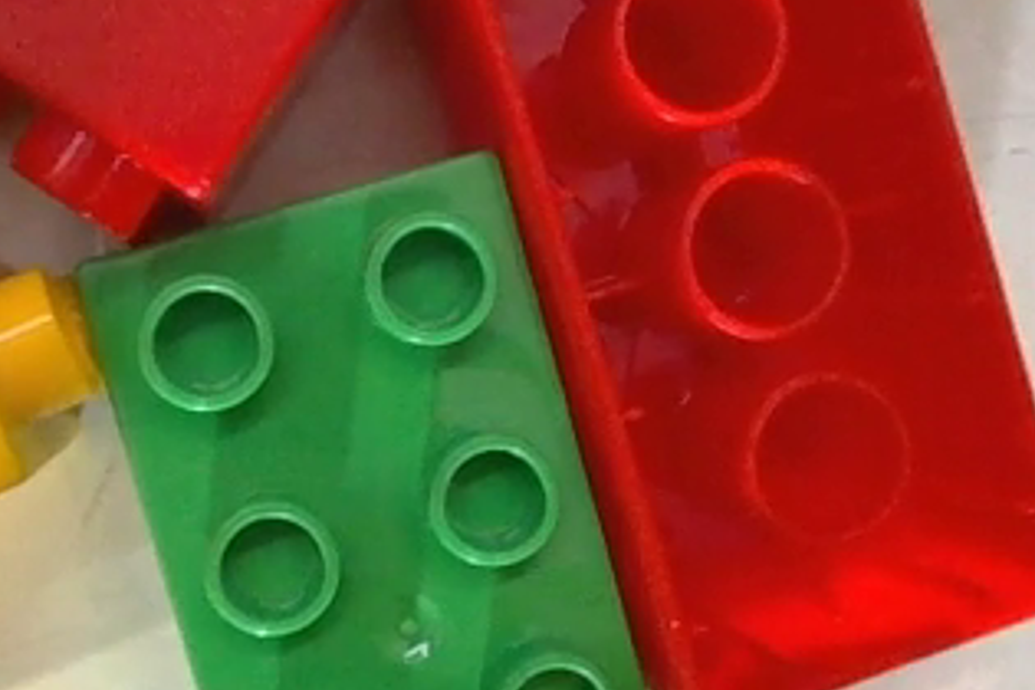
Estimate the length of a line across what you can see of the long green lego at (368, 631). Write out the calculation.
True span ≈ 3.0 cm
Edge pixels: (198, 680), (606, 564)
Span in the image = √((606 - 198)² + (680 - 564)²) = 424 px
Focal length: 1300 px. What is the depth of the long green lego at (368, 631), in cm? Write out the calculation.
Depth = focal length × true span / span in the image = 1300 × 3.0 / 424 = 9.2 cm
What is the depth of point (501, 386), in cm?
9.1
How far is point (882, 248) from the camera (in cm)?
9.5
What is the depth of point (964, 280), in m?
0.09
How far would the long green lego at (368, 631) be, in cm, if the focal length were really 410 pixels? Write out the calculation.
Depth = focal length × true span / span in the image = 410 × 3.0 / 424 = 2.9 cm
